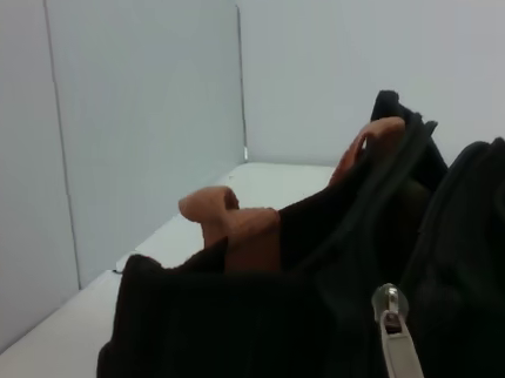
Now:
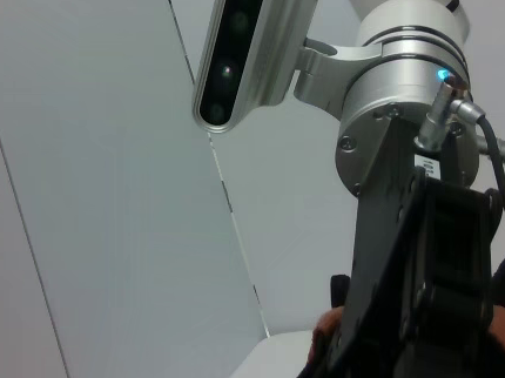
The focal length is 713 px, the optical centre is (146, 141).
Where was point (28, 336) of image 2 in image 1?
[32, 108]
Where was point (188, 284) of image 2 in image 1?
[186, 97]
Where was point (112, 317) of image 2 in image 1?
[111, 110]
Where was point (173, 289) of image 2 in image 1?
[171, 98]
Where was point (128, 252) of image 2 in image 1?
[137, 52]
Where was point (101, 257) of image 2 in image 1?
[111, 50]
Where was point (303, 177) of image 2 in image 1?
[321, 14]
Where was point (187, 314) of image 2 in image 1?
[179, 125]
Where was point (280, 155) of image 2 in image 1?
out of view
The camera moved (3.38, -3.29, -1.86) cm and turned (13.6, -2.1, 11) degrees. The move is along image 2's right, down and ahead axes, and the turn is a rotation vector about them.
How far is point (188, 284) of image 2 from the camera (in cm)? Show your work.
Match in image 1: (186, 97)
Lens distortion: small
Without the rotation = (186, 97) rotated by (-13.6, 2.1, -11) degrees = (220, 257)
Parallax in x = 220 - 188 = 32 px
Pixels from centre = 220 - 146 = 74 px
Depth = (focal length · move right - pixels from centre · move ahead) / parallax = (713 · 3.38 - 74 · (-1.86)) / 32 = (2409.94 - (-137.64)) / 32 = 2547.58 / 32 = 79.6 cm
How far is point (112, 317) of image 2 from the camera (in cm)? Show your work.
Match in image 1: (111, 110)
Lens distortion: small
Without the rotation = (111, 110) rotated by (-13.6, 2.1, -11) degrees = (148, 285)
Parallax in x = 148 - 112 = 36 px
Pixels from centre = 148 - 146 = 2 px
Depth = (focal length · move right - pixels from centre · move ahead) / parallax = (713 · 3.38 - 2 · (-1.86)) / 36 = (2409.94 - (-3.72)) / 36 = 2413.66 / 36 = 67.0 cm
